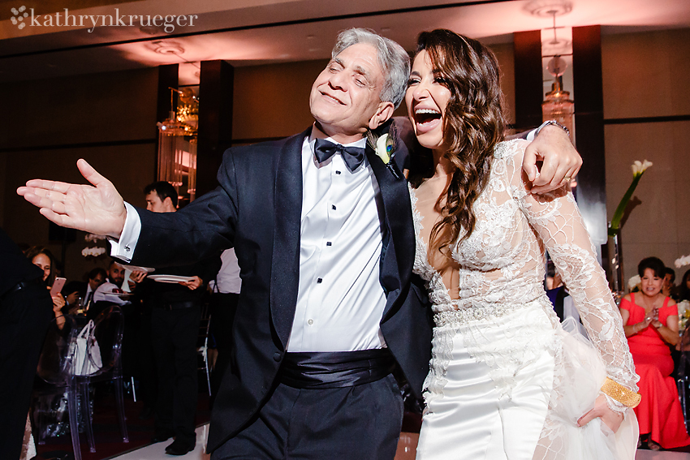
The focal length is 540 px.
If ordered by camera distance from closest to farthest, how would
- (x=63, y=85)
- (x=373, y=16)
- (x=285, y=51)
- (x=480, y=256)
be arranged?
(x=480, y=256)
(x=373, y=16)
(x=285, y=51)
(x=63, y=85)

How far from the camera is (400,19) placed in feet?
21.7

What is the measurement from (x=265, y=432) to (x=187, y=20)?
6584 millimetres

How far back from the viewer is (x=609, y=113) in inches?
278

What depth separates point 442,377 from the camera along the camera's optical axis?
1612 millimetres

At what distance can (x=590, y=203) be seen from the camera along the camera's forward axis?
22.3 ft

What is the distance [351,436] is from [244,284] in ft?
1.78

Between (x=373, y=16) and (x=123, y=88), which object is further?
(x=123, y=88)

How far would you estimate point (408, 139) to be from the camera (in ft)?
6.59

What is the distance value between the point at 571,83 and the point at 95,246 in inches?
298

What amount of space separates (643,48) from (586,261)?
6.93 meters

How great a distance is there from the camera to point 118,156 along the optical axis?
8711 millimetres

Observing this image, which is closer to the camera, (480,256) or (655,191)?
(480,256)

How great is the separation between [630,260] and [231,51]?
20.3 ft

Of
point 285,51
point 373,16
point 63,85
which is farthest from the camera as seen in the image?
point 63,85

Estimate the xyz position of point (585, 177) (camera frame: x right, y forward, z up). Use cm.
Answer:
(309, 690, 68)

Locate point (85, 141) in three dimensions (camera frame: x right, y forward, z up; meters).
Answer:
(-4.37, 9.04, 1.49)

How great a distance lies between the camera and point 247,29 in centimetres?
707

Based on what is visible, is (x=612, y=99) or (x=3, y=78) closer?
(x=612, y=99)

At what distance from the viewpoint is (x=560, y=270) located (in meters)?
1.53

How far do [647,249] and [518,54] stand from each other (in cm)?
301

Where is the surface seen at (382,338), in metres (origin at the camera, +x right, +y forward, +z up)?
(0.12, 1.68, -0.34)

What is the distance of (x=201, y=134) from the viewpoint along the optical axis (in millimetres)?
8055
